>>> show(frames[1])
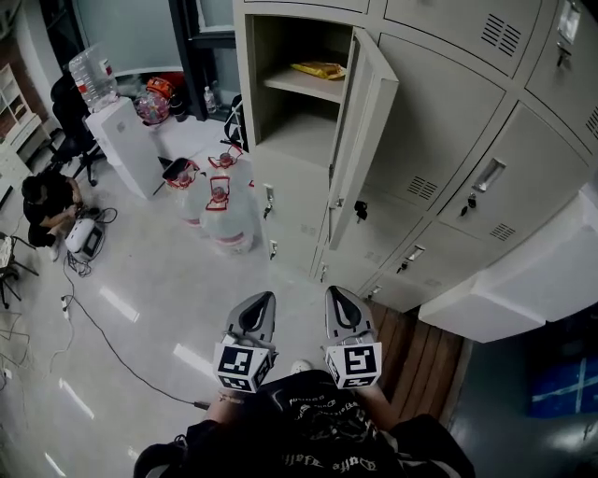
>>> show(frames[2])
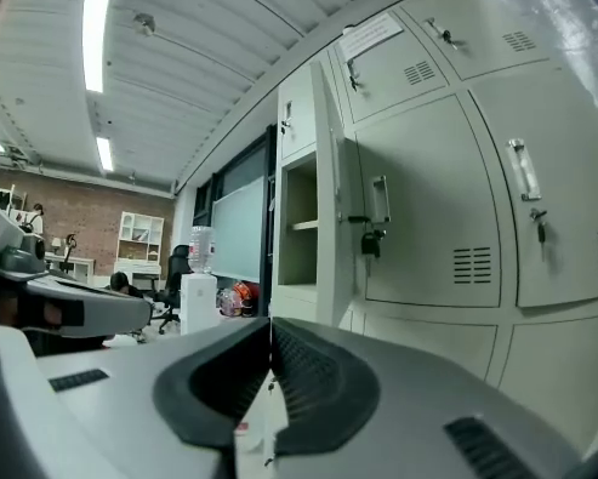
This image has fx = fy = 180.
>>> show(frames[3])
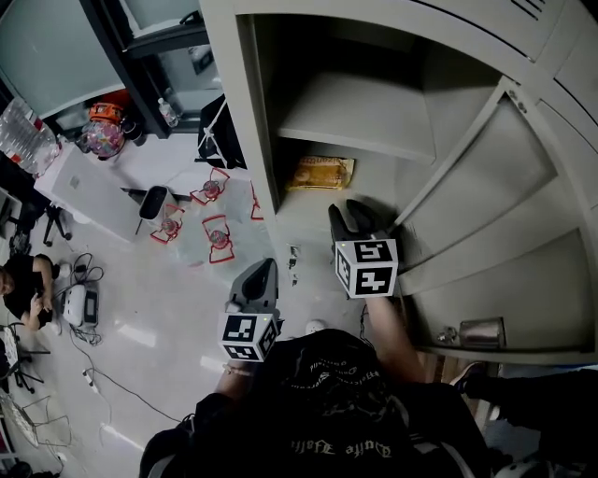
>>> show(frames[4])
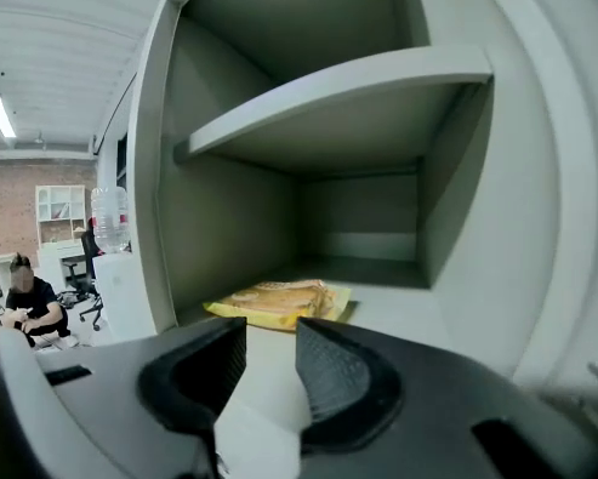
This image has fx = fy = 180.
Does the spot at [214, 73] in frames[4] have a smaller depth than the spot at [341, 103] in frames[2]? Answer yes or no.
yes
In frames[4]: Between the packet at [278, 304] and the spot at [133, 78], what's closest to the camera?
the packet at [278, 304]
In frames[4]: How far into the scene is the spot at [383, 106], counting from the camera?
0.11 meters
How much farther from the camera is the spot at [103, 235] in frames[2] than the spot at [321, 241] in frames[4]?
2.22 meters
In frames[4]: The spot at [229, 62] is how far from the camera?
0.23 meters
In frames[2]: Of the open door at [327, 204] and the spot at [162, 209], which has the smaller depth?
the open door at [327, 204]
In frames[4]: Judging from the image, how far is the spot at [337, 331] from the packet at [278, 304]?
0.10 meters
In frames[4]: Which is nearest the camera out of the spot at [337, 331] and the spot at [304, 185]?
the spot at [337, 331]
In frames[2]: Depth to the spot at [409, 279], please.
0.34 meters
